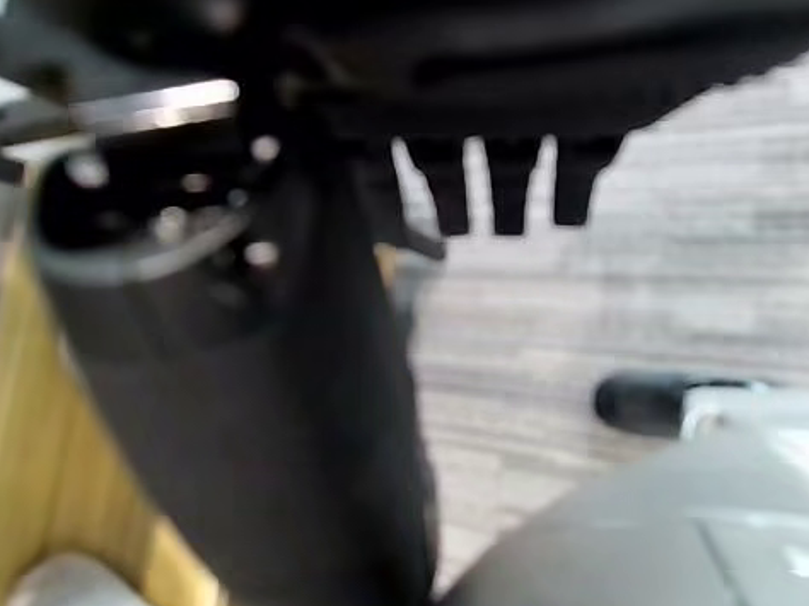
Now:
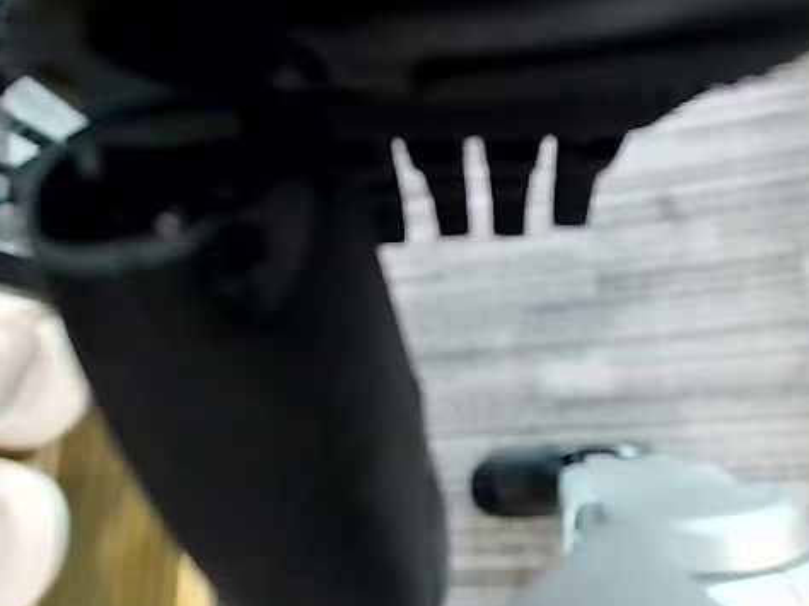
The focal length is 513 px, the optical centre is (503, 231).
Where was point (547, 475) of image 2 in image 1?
[671, 398]
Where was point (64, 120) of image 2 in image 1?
hidden
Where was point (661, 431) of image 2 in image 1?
[800, 373]
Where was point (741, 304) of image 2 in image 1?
out of view
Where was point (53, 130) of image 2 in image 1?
hidden
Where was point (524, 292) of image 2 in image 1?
[671, 220]
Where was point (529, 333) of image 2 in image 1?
[672, 261]
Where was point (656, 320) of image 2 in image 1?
out of view
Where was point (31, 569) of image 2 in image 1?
hidden
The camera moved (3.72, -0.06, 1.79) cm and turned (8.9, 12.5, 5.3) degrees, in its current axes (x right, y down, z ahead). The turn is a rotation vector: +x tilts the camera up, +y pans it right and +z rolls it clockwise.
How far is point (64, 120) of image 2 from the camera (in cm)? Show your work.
Match in image 1: hidden, so can't triangulate
Depth ≈ 75.7 cm
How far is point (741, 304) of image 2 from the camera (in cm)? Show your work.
Match in image 1: out of view, so can't triangulate
Depth ≈ 52.2 cm
